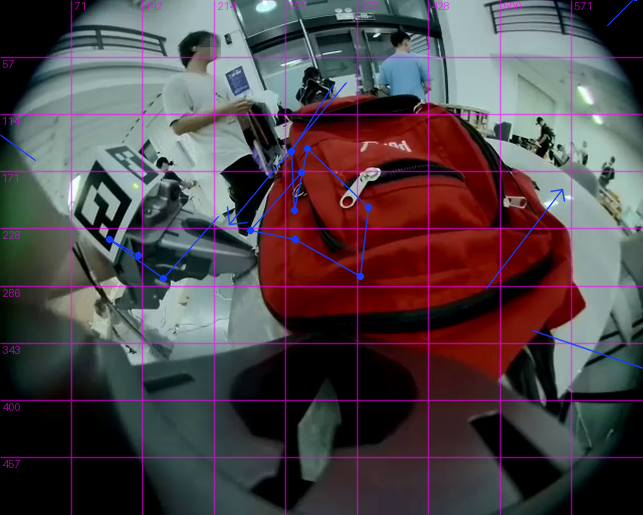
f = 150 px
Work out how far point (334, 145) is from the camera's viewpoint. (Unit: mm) 151 millimeters
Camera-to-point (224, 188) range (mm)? 2141 millimeters
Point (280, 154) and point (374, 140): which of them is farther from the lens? point (280, 154)
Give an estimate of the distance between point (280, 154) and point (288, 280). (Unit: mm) 2737 millimeters
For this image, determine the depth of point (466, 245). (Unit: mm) 95 millimeters
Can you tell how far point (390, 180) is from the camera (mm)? 115 millimeters
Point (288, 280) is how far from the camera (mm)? 124 millimeters
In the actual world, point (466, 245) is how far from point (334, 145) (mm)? 166 millimeters
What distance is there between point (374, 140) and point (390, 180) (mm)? 110 millimeters
